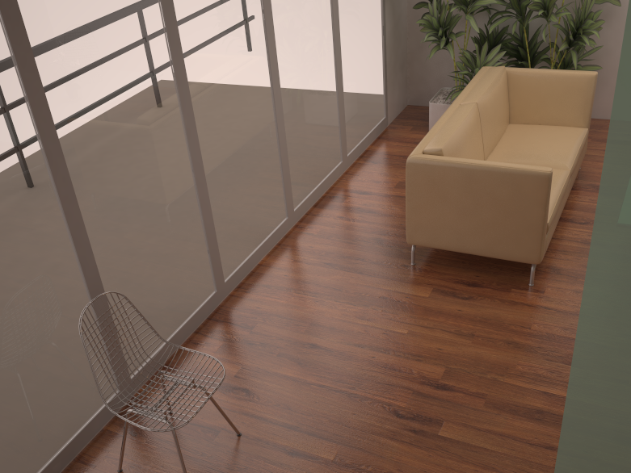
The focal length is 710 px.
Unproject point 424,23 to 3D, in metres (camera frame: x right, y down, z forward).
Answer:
(0.91, -1.79, 6.20)

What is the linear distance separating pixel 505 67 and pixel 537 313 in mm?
2301

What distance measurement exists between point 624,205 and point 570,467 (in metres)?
1.03

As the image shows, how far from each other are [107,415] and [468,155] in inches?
111

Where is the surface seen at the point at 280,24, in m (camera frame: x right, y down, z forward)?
(-0.23, -1.41, 4.87)

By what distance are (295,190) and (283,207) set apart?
202mm

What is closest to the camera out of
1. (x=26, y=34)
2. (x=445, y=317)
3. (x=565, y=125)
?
(x=26, y=34)

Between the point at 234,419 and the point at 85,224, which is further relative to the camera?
the point at 234,419

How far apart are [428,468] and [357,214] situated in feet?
8.46

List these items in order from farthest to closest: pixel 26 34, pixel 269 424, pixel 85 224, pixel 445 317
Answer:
pixel 445 317, pixel 269 424, pixel 85 224, pixel 26 34

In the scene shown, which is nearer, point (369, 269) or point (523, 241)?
point (523, 241)

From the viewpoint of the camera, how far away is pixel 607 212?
1978 millimetres

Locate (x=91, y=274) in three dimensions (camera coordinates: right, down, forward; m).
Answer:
(-1.12, 0.19, 3.50)

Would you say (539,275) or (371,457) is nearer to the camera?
(371,457)

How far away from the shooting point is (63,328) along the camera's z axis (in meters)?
3.38

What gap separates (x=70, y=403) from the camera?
3499mm

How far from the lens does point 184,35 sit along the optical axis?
12.9 ft

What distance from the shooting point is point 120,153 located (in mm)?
3591

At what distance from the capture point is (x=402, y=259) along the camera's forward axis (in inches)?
197

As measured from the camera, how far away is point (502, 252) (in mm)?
4561

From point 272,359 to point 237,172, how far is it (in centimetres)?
127

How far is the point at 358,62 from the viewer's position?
6.16 metres

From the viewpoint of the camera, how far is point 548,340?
4.13 metres
